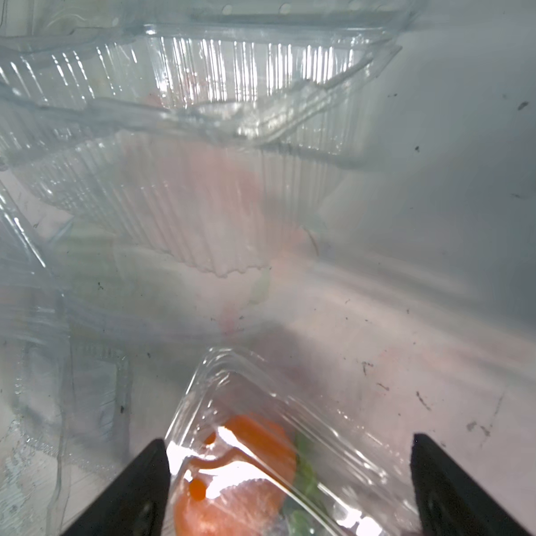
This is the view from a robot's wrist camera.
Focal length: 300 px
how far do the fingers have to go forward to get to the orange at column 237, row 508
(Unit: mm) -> Approximately 48mm.
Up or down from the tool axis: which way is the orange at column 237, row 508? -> It's down.
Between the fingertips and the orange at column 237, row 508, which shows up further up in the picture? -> In the picture, the fingertips appear further up.
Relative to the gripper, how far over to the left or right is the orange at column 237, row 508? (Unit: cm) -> Maybe 2.9cm to the left.
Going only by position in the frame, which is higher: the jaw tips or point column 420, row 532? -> The jaw tips are higher in the frame.
